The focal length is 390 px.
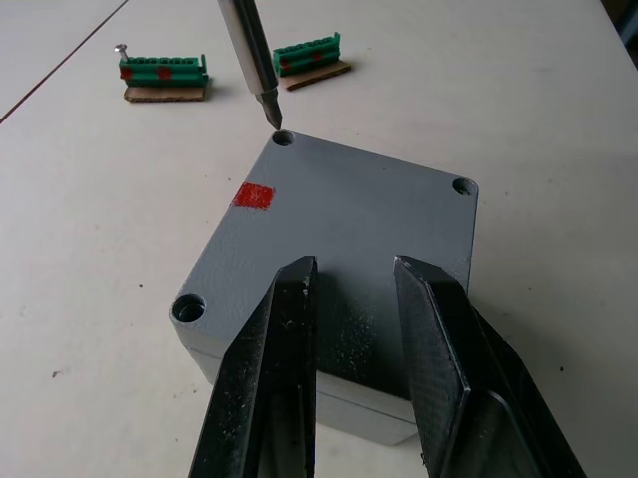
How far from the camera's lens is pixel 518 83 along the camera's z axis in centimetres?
27.1

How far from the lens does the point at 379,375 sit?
88 mm

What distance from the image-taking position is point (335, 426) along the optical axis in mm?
129

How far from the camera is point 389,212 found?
0.394 ft

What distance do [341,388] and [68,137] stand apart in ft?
0.67

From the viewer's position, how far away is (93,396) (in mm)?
138

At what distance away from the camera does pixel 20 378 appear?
5.48 inches

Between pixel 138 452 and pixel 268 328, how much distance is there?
0.319 ft

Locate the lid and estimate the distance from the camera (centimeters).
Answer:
[339,214], 11.8 centimeters

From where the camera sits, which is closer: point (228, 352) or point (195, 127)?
point (228, 352)

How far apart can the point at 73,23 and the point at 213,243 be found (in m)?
0.27

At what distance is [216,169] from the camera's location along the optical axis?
8.01 inches

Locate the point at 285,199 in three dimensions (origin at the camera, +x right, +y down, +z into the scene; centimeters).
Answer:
(-1.0, -1.2, 12.1)

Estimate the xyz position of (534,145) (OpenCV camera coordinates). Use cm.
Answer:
(13.0, -5.6, 23.4)

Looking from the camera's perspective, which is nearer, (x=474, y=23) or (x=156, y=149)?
(x=156, y=149)

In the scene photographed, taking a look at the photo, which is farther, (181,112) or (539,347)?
(181,112)

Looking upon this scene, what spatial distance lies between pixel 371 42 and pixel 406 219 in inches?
8.59

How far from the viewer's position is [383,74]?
0.868ft
